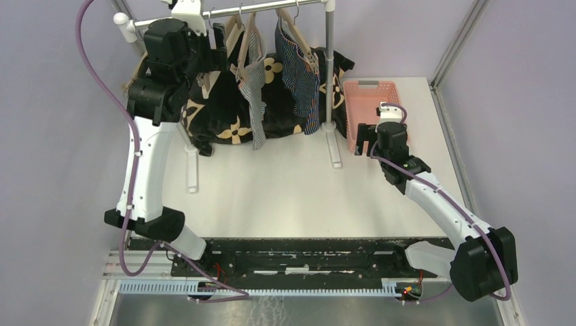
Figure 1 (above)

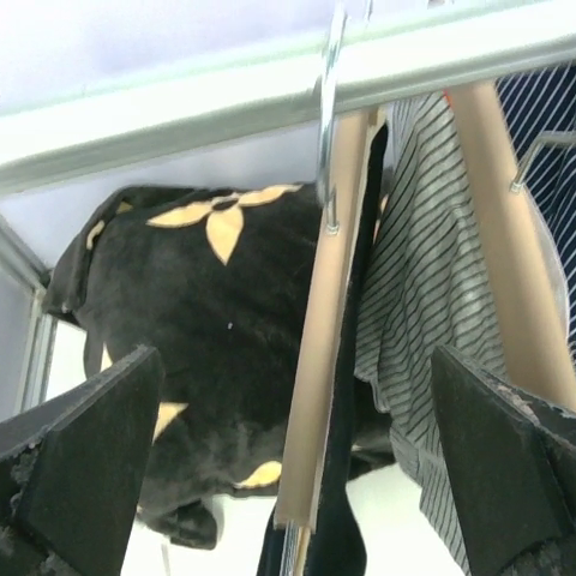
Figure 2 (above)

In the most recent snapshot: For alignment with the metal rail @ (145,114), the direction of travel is left.
